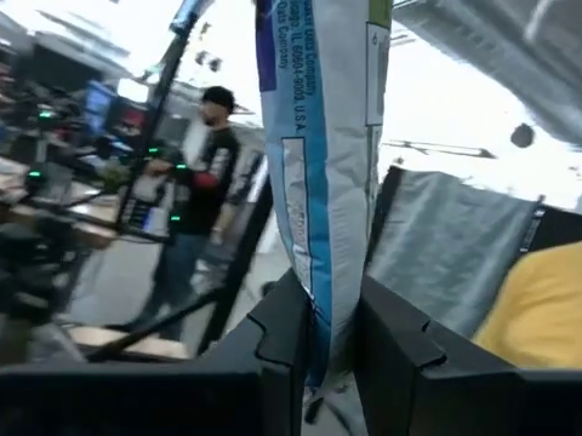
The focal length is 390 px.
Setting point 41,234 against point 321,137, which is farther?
point 41,234

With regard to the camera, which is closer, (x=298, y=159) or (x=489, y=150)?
(x=298, y=159)

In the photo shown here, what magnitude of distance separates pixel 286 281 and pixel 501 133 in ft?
12.07

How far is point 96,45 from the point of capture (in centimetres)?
326.0

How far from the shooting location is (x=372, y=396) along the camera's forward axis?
0.08 meters

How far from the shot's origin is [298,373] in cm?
6.9

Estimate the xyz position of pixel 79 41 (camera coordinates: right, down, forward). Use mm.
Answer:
(-1738, -1451, 3237)

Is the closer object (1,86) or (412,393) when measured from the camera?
(412,393)

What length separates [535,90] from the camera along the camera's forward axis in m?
3.21

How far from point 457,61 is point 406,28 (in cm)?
52.0

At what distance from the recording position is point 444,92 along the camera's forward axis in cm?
331.4

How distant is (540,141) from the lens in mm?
3165

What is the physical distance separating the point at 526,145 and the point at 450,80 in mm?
833

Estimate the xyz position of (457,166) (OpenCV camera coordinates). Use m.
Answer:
(1.424, -0.440, 3.318)

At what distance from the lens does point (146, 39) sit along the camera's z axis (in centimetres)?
328.6

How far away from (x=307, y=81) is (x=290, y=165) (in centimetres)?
1.6

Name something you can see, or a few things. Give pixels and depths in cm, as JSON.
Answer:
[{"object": "light-blue bar", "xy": [320, 145], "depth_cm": 7.4}]

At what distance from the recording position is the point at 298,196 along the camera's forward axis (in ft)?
0.26
